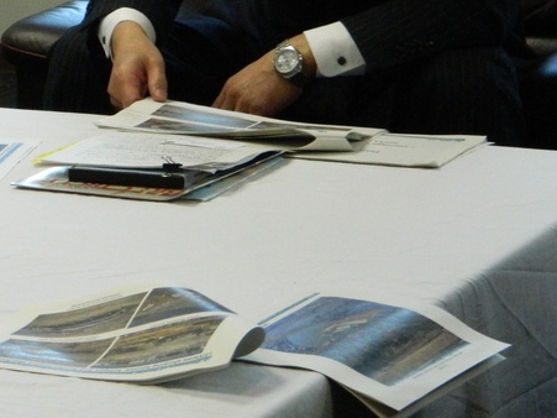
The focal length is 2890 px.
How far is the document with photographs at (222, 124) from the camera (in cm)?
356.9
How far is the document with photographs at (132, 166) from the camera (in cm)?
338.1
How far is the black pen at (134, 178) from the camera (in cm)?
334.2
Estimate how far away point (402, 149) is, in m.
3.47
